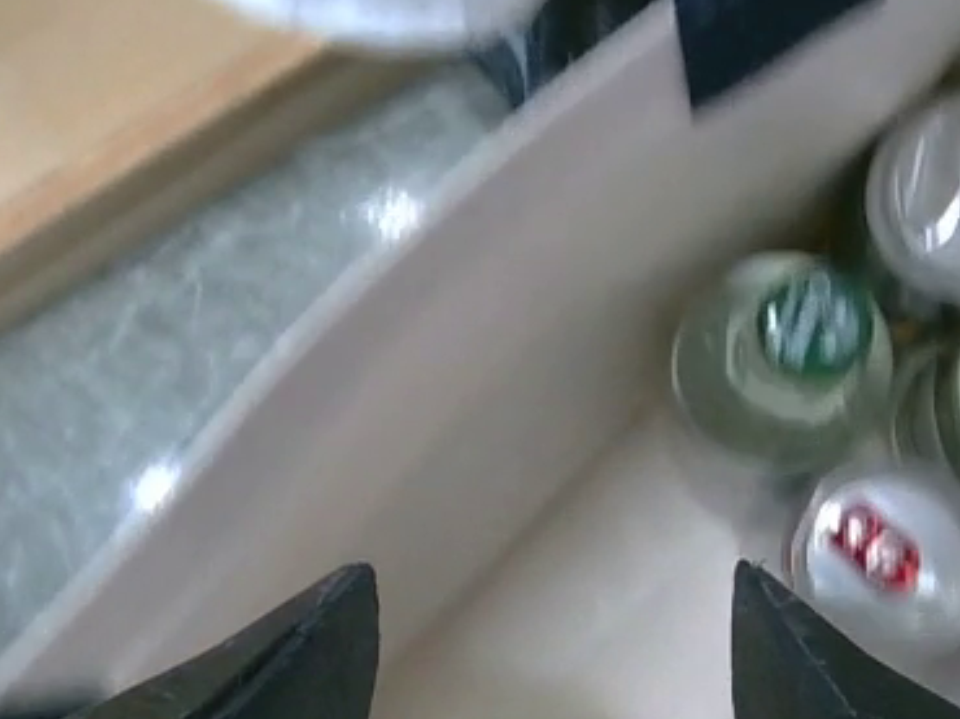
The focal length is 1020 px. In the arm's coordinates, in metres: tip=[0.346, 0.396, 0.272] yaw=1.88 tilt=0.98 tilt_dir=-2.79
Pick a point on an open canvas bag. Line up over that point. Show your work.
Open canvas bag: at (515, 494)
Spot straight below the gripper: (623, 574)
Gap right in the picture ≈ -0.034 m
Gap up in the picture ≈ 0.026 m
Picture right, in the arm's axes = (cos(yaw), sin(yaw)) = (cos(1.88), sin(1.88)) = (-0.304, 0.953)
Picture up, in the arm's axes = (-sin(yaw), cos(yaw)) = (-0.953, -0.304)
Move = gap right · picture right + gap up · picture up = -0.034 · (-0.304, 0.953) + 0.026 · (-0.953, -0.304) = (-0.014, -0.040) m
Target = tip + move = (0.346, 0.396) + (-0.014, -0.040) = (0.332, 0.356) m
Distance to move = √((-0.014)² + (-0.040)²) = 0.042 m
Lined up before the move (within 0.02 m)? 0.042 ≥ 0.02, so no
